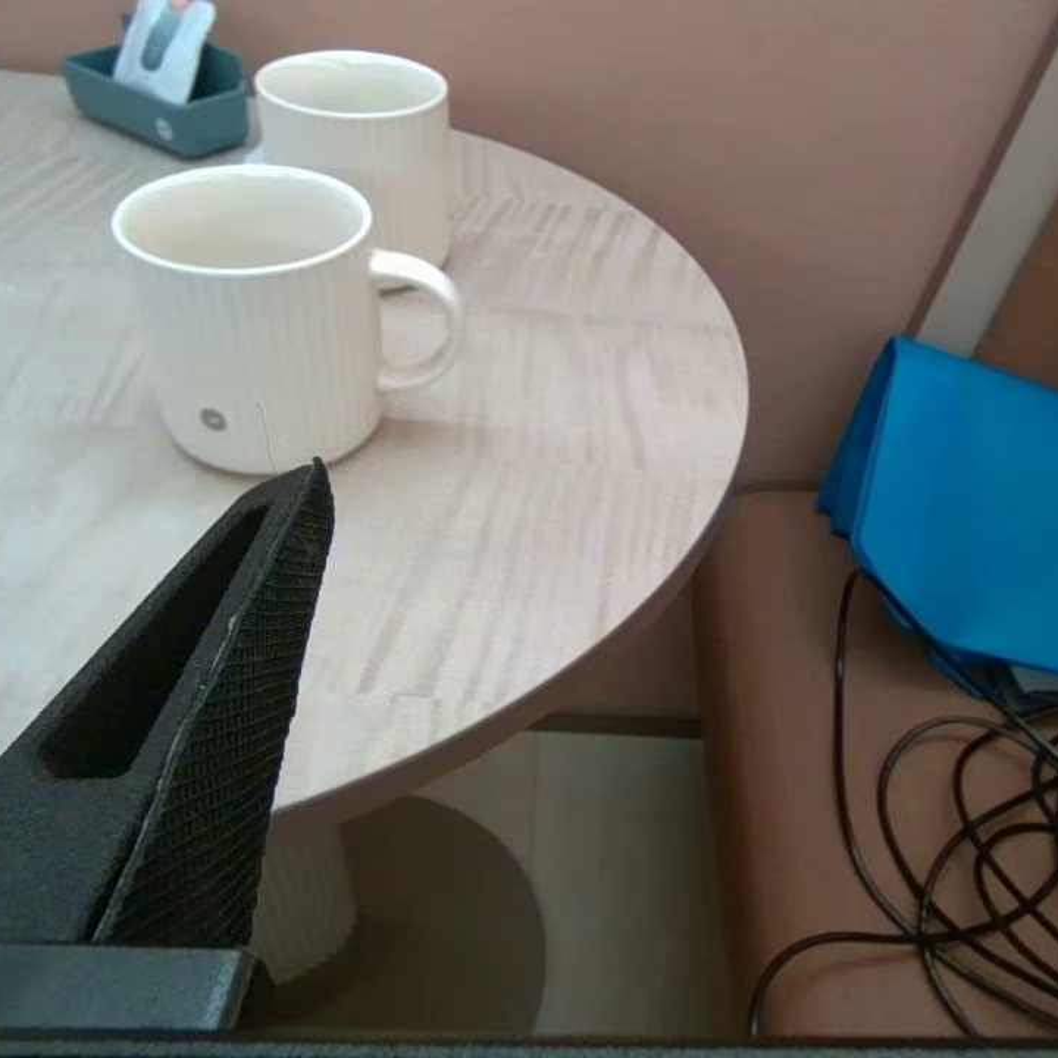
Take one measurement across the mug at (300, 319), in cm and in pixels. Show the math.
True size: about 12.0 cm
Edges: (259, 165), (338, 458)
Size in the image = sqrt((338 - 259)^2 + (458 - 165)^2) = 303 px
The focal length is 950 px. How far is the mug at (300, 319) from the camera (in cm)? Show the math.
Depth = focal length * true size / size in the image = 950 * 12.0 / 303 = 37.6 cm
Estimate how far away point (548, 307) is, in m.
0.50
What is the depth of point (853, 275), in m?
0.80
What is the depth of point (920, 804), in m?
0.63
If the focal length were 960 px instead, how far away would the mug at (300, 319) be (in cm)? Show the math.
Depth = focal length * true size / size in the image = 960 * 12.0 / 303 = 38.0 cm
